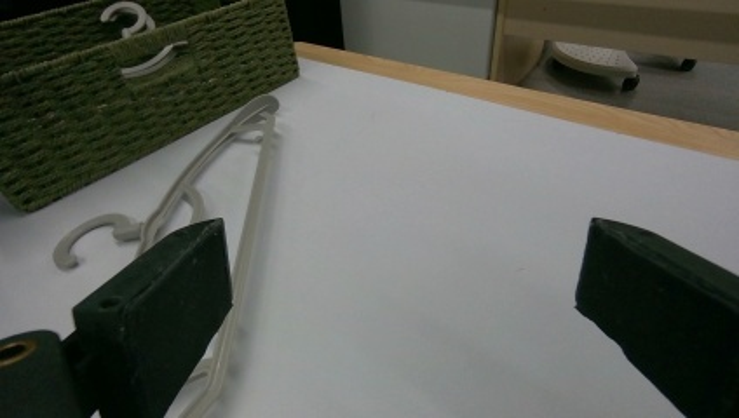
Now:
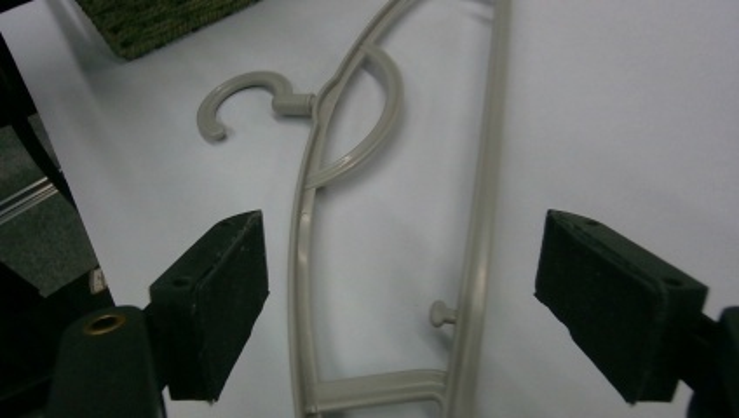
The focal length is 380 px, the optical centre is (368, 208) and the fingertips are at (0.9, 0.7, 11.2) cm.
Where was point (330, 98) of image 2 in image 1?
[155, 223]
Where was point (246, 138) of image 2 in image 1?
[94, 263]
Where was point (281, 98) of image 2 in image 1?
[119, 229]
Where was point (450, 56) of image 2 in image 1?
[239, 185]
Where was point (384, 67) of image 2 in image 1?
[193, 199]
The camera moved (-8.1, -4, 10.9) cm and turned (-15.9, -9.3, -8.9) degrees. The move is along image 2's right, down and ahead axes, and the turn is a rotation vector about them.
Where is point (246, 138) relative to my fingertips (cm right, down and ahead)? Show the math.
Match in image 1: (94, 263)
Lens distortion: too large to triangulate
Depth ≈ 23.1 cm
Right of the camera = (x − centre x) × depth ÷ focal length = (246 − 368) × 23.1 ÷ 380 = -7.4 cm
Down from the camera = (y − centre y) × depth ÷ focal length = (138 − 208) × 23.1 ÷ 380 = -4.3 cm
Offset = (right, down, depth) − fingertips = (-7.4, -4.3, 23.1) − (0.9, 0.7, 11.2) = (-8.3, -5.0, 11.9) cm
Between the fingers? no
